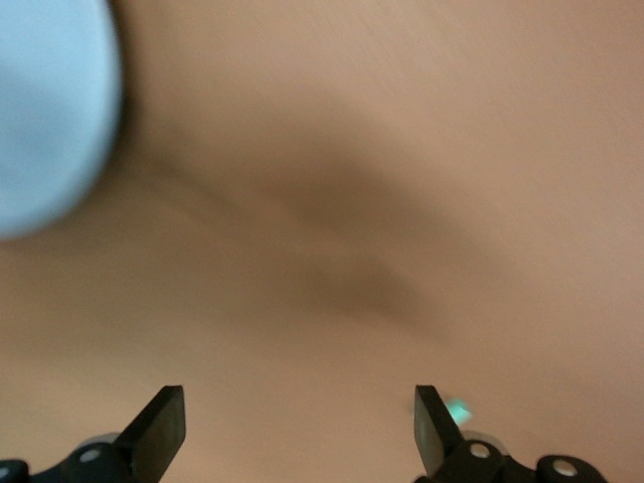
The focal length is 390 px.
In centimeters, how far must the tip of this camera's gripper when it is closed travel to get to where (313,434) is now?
14.6

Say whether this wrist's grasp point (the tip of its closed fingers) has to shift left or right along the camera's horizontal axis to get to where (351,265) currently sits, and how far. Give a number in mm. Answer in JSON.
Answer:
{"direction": "right", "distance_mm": 26}

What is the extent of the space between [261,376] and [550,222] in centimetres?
20.6

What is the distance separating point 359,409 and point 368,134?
0.618 feet

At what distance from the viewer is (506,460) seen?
10.1cm

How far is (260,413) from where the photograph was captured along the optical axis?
0.283 m

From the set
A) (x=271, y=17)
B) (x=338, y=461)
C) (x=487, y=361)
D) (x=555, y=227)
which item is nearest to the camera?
(x=271, y=17)

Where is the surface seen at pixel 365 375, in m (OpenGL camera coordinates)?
(0.028, -0.088, -0.264)

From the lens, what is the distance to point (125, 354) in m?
0.269

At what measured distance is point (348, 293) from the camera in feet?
0.787

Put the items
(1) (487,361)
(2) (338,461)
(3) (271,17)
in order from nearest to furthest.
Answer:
(3) (271,17)
(1) (487,361)
(2) (338,461)

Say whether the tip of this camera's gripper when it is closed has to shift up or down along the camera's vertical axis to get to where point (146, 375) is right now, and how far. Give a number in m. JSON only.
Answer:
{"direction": "down", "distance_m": 0.030}

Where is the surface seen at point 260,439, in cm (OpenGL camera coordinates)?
(-4.9, -14.6, -29.3)

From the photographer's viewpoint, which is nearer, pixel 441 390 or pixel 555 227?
pixel 555 227

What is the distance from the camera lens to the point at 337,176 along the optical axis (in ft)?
0.696

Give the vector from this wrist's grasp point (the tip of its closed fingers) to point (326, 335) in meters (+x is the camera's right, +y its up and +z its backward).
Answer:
(0.011, 0.004, -0.089)

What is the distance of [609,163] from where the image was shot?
20.1 cm

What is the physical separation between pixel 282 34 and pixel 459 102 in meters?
0.093

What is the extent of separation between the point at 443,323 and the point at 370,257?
65 millimetres

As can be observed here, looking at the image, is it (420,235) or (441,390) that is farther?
(441,390)

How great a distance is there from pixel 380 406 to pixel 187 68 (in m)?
0.242

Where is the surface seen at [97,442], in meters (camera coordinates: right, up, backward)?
(-0.064, -0.055, -0.108)

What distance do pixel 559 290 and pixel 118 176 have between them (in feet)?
0.870

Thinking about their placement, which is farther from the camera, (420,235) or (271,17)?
(420,235)

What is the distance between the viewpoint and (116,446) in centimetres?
11.1

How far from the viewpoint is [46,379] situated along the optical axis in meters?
0.282

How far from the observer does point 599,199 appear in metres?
0.209
